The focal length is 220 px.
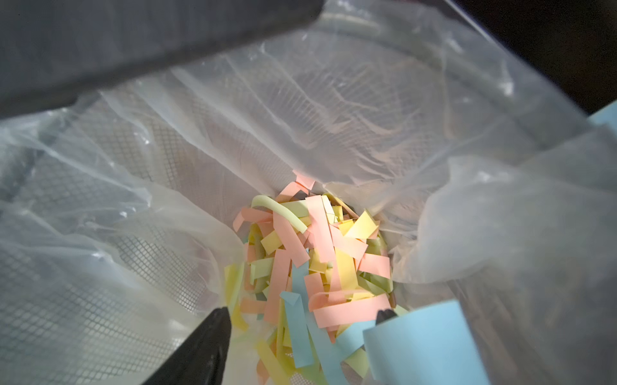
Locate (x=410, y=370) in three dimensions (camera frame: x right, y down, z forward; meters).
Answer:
(0.031, 0.047, 0.062)

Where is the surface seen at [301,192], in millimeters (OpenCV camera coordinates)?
(0, -1, 229)

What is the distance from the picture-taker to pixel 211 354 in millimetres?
77

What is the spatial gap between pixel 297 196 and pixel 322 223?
41mm

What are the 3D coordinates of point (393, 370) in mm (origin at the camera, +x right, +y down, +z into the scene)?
(28, 50, 66)

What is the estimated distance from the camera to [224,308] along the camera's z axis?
9.1 cm

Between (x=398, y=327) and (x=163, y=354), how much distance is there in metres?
0.165

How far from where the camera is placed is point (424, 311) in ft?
0.213

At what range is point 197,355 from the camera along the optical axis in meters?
0.069

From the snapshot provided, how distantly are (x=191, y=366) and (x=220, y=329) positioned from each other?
20 mm

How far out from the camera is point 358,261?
203 millimetres

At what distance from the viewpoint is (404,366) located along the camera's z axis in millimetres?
63

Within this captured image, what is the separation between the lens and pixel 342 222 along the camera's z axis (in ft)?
0.703

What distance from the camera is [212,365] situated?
0.263 feet

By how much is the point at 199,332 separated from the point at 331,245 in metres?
0.144

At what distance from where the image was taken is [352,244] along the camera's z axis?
0.676 ft
